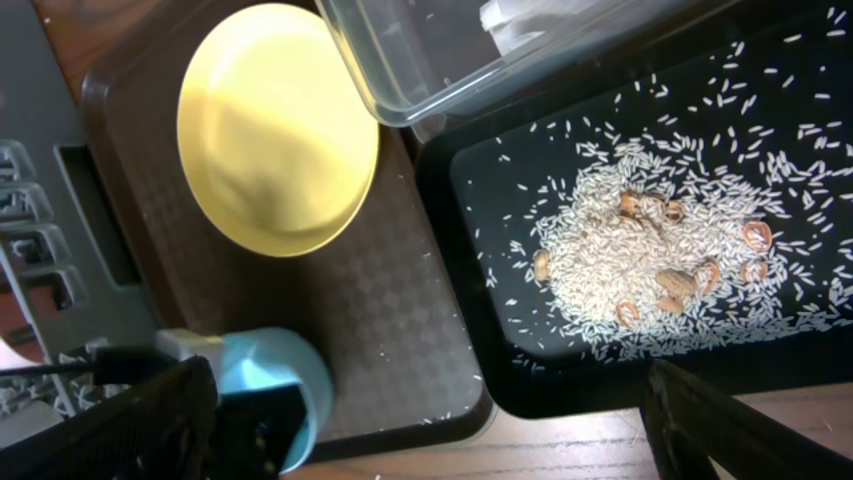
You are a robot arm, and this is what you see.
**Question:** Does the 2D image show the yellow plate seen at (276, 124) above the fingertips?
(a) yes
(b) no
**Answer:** a

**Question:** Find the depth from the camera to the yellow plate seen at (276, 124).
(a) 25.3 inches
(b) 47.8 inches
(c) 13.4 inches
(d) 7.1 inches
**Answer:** c

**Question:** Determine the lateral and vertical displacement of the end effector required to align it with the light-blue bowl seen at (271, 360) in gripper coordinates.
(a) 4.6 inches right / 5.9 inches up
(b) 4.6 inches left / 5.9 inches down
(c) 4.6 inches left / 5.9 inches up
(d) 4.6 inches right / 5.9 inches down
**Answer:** b

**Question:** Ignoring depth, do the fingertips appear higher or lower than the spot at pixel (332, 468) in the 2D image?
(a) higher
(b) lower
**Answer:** a

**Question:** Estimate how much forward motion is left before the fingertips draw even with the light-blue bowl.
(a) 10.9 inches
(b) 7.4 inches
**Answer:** b

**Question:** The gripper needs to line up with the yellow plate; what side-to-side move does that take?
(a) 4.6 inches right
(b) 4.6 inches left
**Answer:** b

